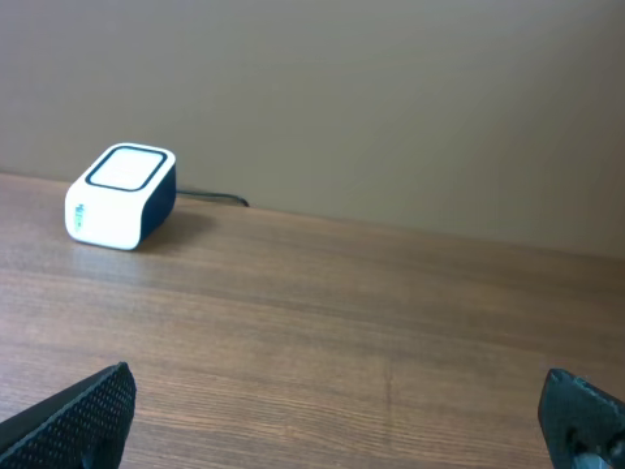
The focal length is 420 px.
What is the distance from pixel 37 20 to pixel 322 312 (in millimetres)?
517

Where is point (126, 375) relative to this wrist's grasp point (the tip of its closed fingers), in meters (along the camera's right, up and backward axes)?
(-0.046, 0.003, 0.000)

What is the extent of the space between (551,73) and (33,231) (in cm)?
66.2

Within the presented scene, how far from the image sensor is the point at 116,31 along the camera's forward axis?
0.549 meters

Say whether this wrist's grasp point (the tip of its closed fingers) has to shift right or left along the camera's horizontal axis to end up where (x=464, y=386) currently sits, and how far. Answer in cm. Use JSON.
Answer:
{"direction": "right", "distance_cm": 12.4}

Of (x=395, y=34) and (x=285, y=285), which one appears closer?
(x=285, y=285)

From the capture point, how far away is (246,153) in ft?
1.993

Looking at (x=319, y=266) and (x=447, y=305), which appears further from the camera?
(x=319, y=266)

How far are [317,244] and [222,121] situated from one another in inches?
8.51

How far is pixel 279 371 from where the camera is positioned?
346 mm

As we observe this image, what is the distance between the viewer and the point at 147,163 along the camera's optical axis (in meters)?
0.522

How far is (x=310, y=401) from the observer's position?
0.323 meters

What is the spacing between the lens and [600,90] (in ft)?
1.717

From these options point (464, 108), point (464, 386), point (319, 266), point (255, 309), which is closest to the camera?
point (464, 386)

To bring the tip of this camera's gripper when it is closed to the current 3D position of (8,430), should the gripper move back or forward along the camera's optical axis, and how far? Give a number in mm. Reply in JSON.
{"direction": "back", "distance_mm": 28}

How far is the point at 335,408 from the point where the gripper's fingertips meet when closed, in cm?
24.4

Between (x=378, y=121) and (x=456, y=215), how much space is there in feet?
0.603

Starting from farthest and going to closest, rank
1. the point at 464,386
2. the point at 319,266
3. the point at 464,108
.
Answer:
the point at 464,108 > the point at 319,266 > the point at 464,386

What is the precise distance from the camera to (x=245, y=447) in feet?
0.928

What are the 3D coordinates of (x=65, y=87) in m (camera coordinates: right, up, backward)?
(-0.334, 0.199, -0.589)

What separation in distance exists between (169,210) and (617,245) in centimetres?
65.6

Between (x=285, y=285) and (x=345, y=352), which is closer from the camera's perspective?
(x=345, y=352)

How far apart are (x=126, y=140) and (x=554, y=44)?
58.5 cm

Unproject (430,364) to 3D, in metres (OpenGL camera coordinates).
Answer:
(0.106, -0.116, -0.373)

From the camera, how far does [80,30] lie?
1.814ft

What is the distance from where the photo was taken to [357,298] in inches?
17.82

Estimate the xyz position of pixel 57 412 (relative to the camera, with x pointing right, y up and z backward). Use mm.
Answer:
(-43, -30, -73)
